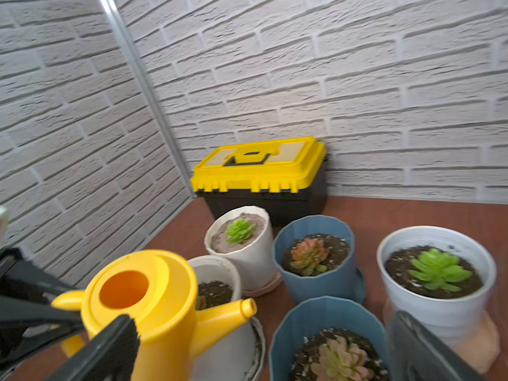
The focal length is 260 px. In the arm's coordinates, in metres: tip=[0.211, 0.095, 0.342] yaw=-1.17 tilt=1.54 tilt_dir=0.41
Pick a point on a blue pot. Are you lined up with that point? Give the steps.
Blue pot: pixel (318, 314)
Going straight down, the gripper lands: below the image
Error right in the image: about -0.002 m
Error up in the image: about 0.175 m
Image right, in the arm's axes = (cos(yaw), sin(yaw)) = (cos(-1.17), sin(-1.17)) = (0.390, -0.921)
Image up, in the arm's axes = (-sin(yaw), cos(yaw)) = (0.921, 0.390)
Move = error right * image right + error up * image up = -0.002 * (0.390, -0.921) + 0.175 * (0.921, 0.390) = (0.160, 0.070) m
New position = tip + move = (0.211, 0.095) + (0.160, 0.070) = (0.371, 0.165) m
Length of the move = sqrt(0.160^2 + 0.070^2) = 0.175 m
Lined up (within 0.02 m)? 0.175 >= 0.02, so no
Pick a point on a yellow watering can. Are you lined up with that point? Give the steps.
Yellow watering can: pixel (146, 286)
Going straight down, the gripper lands: below the image
Error right in the image: about -0.120 m
Error up in the image: about 0.092 m
Image right, in the arm's axes = (cos(yaw), sin(yaw)) = (cos(-1.17), sin(-1.17)) = (0.390, -0.921)
Image up, in the arm's axes = (-sin(yaw), cos(yaw)) = (0.921, 0.390)
Move = error right * image right + error up * image up = -0.120 * (0.390, -0.921) + 0.092 * (0.921, 0.390) = (0.038, 0.146) m
New position = tip + move = (0.211, 0.095) + (0.038, 0.146) = (0.249, 0.241) m
Length of the move = sqrt(0.038^2 + 0.146^2) = 0.151 m
Lined up (within 0.02 m)? 0.151 >= 0.02, so no
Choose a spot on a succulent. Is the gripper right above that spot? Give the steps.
Succulent: pixel (342, 371)
Going straight down, the gripper lands: below the image
Error right in the image: about 0.012 m
Error up in the image: about 0.100 m
Image right, in the arm's axes = (cos(yaw), sin(yaw)) = (cos(-1.17), sin(-1.17)) = (0.390, -0.921)
Image up, in the arm's axes = (-sin(yaw), cos(yaw)) = (0.921, 0.390)
Move = error right * image right + error up * image up = 0.012 * (0.390, -0.921) + 0.100 * (0.921, 0.390) = (0.097, 0.028) m
New position = tip + move = (0.211, 0.095) + (0.097, 0.028) = (0.308, 0.123) m
Length of the move = sqrt(0.097^2 + 0.028^2) = 0.101 m
Lined up (within 0.02 m)? 0.101 >= 0.02, so no
